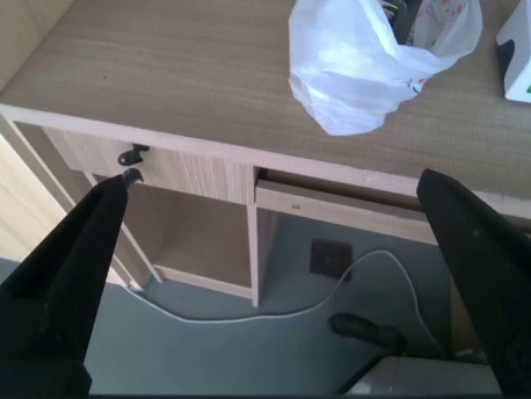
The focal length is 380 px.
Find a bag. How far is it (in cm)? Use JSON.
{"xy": [373, 50], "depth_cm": 31.1}
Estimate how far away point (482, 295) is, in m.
0.095
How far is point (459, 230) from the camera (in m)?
0.105
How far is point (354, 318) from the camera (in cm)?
97.1
